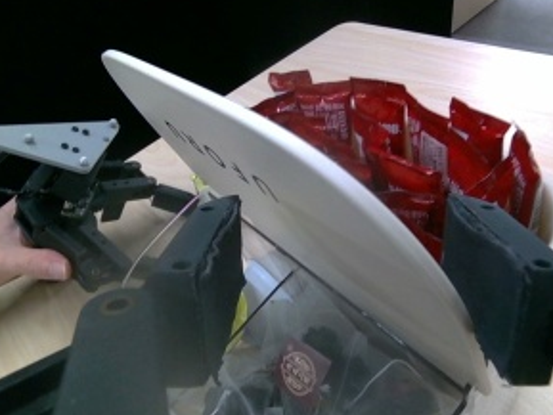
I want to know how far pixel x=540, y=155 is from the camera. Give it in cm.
32.2 centimetres, roughly.
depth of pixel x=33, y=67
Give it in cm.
About 77.4 centimetres from the camera.
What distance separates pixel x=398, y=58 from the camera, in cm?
I'd estimate 49.9 centimetres.
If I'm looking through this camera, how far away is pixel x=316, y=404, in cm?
About 14.7 centimetres.
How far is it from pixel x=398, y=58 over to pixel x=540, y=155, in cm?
I get 23.6 centimetres.
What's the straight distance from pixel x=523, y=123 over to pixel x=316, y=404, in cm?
Roughly 32.6 centimetres.
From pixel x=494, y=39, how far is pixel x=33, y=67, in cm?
159.7 centimetres or so.
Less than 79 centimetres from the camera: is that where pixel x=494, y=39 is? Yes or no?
no
